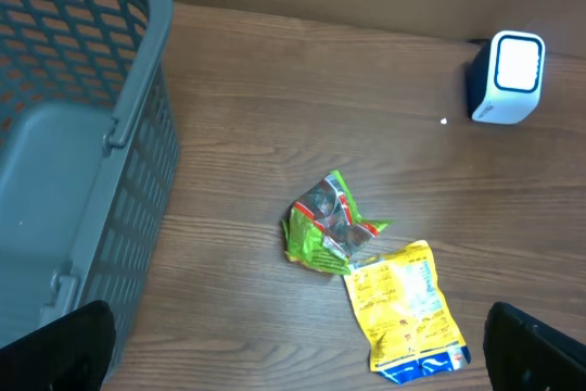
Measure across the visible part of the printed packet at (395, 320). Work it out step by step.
True span ≈ 12.3 cm
Edges: (364, 331), (445, 303)
Apparent span = sqrt((445 - 364)^2 + (331 - 303)^2) = 86 px
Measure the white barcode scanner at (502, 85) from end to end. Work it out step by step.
True span ≈ 14.0 cm
Edges: (499, 122), (509, 31)
Apparent span = sqrt((509 - 499)^2 + (122 - 31)^2) = 92 px
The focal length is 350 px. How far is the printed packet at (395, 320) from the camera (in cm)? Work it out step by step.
Distance = focal length * true span / apparent span = 350 * 12.3 / 86 = 50.1 cm
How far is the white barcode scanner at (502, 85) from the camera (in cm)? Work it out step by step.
Distance = focal length * true span / apparent span = 350 * 14.0 / 92 = 53.3 cm
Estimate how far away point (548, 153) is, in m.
0.594
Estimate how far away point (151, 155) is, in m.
0.353
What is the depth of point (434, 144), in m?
0.579
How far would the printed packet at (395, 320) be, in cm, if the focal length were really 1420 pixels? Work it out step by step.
Distance = focal length * true span / apparent span = 1420 * 12.3 / 86 = 203.1 cm
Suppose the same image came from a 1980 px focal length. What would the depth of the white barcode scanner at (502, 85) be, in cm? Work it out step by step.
Distance = focal length * true span / apparent span = 1980 * 14.0 / 92 = 301.3 cm
